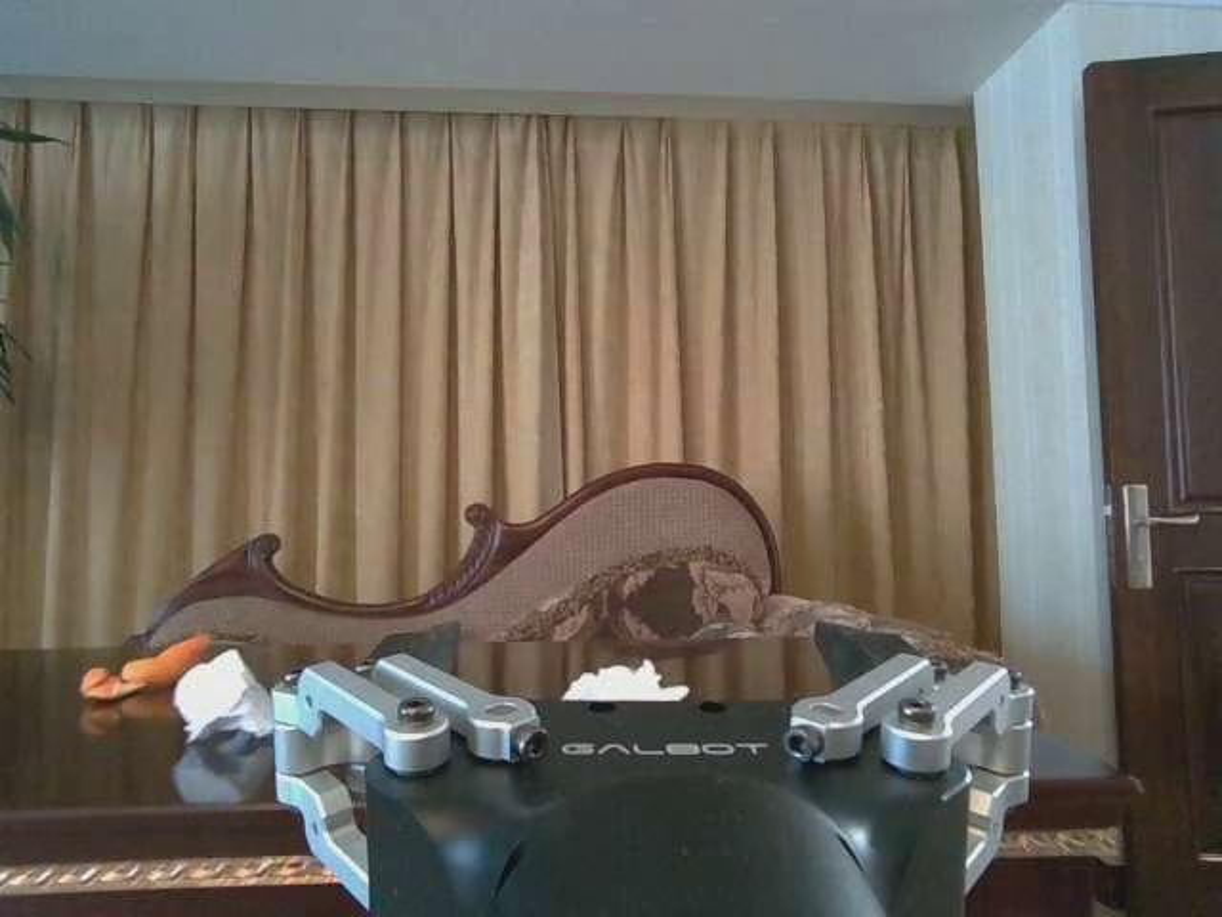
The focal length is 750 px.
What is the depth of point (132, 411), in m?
2.46
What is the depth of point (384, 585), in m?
2.46
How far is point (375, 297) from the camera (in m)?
2.54
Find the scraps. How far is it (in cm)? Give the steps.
Pixel: (220, 694)
Edges: (183, 719), (262, 687)
Size in the image = sqrt((262 - 183)^2 + (719 - 687)^2) = 85 px
True size: about 5.2 cm
Distance from the camera = focal length * true size / size in the image = 750 * 5.2 / 85 = 45.9 cm
